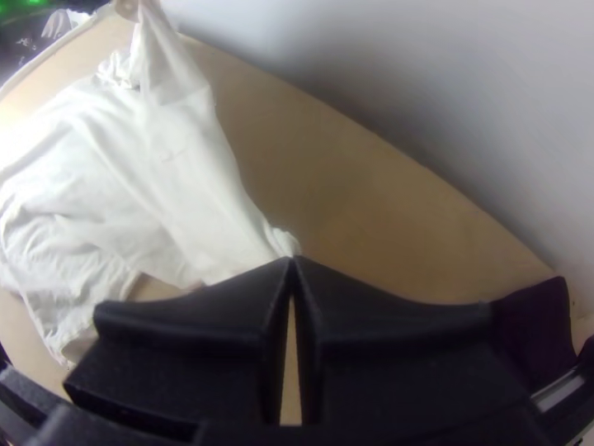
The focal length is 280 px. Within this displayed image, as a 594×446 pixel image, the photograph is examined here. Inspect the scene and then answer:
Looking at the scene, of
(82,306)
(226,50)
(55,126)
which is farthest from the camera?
(226,50)

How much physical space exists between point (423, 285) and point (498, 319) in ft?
0.352

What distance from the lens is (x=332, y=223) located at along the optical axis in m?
0.311

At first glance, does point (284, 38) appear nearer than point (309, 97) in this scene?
No

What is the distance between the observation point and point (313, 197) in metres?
0.321

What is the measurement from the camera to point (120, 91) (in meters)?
0.337

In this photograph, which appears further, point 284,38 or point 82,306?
point 284,38

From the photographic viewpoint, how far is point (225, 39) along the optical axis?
20.46 inches

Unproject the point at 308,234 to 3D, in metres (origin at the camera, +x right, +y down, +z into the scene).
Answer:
(0.012, 0.013, 0.303)

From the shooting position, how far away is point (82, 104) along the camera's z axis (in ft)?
1.105

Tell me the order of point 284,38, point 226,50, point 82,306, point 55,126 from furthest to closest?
point 226,50 > point 284,38 > point 55,126 > point 82,306

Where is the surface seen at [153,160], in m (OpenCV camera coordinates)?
(-0.163, -0.067, 0.287)

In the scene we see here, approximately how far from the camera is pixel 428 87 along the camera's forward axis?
14.27 inches

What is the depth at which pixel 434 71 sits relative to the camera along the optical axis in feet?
1.102

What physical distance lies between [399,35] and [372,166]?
202 mm

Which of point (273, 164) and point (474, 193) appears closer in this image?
point (273, 164)

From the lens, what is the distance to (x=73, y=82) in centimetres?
35.6

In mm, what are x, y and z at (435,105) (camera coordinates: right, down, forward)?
(218, -178, 377)

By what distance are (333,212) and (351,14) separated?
30.3 centimetres

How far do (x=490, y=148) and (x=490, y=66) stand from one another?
5.48 inches

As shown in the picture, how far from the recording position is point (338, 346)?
0.127ft

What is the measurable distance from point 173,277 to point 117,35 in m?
0.547

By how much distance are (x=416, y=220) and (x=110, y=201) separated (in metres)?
0.369
